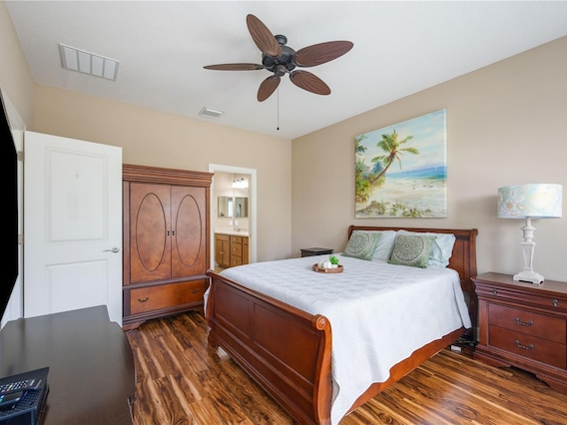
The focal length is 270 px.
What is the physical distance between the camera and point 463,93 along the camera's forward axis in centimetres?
294

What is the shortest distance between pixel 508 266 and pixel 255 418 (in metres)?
2.61

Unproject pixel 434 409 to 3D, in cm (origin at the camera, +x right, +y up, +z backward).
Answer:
(100, -130, -180)

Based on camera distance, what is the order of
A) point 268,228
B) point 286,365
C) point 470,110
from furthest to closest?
1. point 268,228
2. point 470,110
3. point 286,365

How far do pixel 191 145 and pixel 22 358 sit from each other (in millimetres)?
3494

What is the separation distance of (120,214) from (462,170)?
3.72 metres

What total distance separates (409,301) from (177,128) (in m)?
3.73

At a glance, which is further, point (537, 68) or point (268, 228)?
point (268, 228)

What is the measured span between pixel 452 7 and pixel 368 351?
8.19 ft

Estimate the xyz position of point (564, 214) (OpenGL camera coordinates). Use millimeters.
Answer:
(2399, -22, -2325)

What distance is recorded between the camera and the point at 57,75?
2.91m

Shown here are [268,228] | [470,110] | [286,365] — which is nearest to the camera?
[286,365]

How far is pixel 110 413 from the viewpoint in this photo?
778 millimetres

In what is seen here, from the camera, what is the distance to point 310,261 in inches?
124

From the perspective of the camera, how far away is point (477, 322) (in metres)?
2.73

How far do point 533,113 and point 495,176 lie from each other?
61cm

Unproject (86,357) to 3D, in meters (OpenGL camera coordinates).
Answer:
(-0.78, -0.57, -1.08)

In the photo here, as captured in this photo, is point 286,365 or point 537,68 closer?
point 286,365

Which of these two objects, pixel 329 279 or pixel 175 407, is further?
pixel 329 279

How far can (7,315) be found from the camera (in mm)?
2140

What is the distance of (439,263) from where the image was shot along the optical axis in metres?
2.80

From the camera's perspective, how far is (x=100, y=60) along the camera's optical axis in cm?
264

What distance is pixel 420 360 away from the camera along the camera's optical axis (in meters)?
2.15
